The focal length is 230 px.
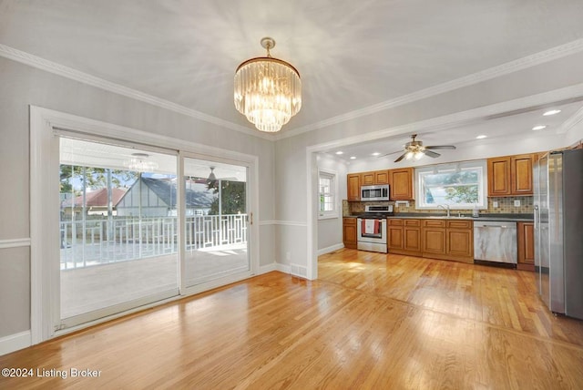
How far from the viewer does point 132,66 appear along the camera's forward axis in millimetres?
2256

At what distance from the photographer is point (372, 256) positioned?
549 centimetres

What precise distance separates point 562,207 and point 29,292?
541cm

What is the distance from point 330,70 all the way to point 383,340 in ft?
8.70

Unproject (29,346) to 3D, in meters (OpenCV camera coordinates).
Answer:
(-2.33, 1.35, 2.05)

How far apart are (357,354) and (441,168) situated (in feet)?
17.3

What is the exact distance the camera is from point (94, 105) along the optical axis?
2.47 metres

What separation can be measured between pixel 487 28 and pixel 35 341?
4.66 m

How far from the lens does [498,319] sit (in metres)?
2.47

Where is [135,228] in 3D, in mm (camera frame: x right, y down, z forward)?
(-2628, 559, 3869)

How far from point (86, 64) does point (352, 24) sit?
2465 millimetres

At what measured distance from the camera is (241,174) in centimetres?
410

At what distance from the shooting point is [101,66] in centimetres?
223

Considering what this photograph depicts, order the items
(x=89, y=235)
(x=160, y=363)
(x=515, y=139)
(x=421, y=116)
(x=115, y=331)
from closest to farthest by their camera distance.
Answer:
(x=160, y=363) < (x=115, y=331) < (x=421, y=116) < (x=89, y=235) < (x=515, y=139)

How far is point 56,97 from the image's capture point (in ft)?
7.39

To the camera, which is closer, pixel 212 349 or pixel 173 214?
pixel 212 349

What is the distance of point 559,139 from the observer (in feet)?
14.0

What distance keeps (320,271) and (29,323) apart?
365cm

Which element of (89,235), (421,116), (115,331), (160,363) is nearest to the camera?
(160,363)

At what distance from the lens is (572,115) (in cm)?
349

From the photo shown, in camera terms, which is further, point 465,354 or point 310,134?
point 310,134

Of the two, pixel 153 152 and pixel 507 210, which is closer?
pixel 153 152

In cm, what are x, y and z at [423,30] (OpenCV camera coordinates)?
(103, -129, 180)
